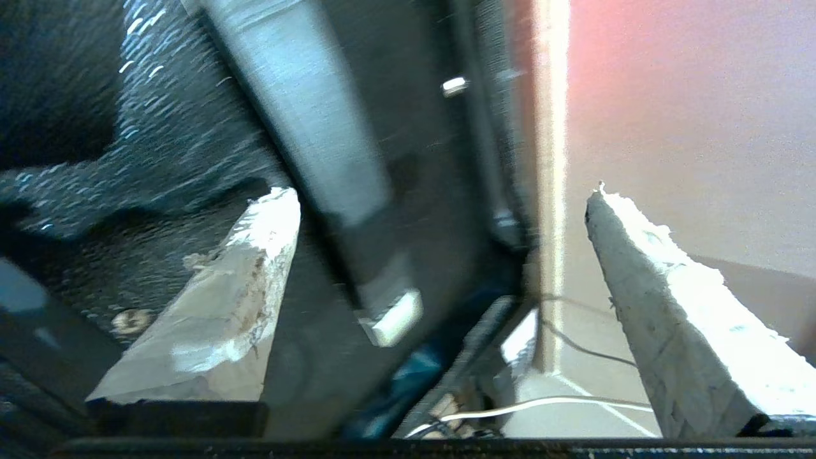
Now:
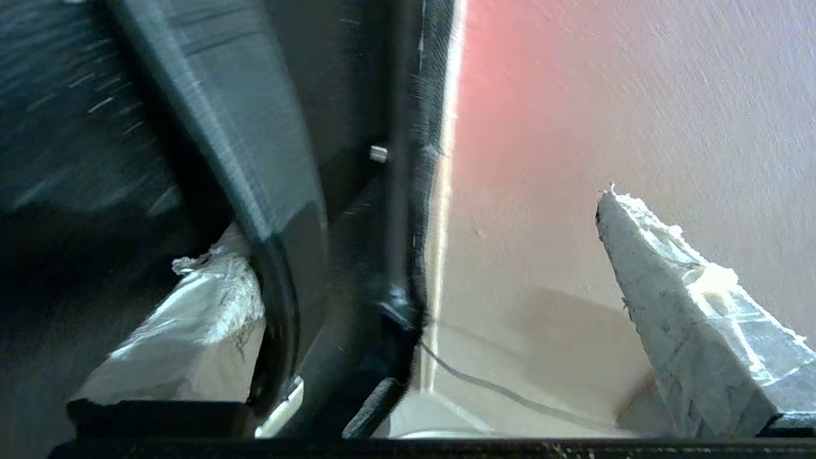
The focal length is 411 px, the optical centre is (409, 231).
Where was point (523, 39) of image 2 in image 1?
[612, 45]
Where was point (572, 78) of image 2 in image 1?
[661, 70]
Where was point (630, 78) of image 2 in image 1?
[718, 61]
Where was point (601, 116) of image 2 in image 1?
[695, 99]
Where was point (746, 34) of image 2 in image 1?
out of view
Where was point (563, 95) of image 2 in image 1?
[655, 87]
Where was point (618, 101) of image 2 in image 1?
[709, 83]
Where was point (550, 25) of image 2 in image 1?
[635, 29]
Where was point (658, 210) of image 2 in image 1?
[771, 180]
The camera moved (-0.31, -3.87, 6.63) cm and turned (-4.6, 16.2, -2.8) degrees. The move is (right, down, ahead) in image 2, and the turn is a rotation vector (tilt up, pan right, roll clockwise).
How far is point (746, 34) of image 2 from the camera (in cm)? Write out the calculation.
In image 1: out of view, so can't triangulate
Estimated depth ~ 21.3 cm
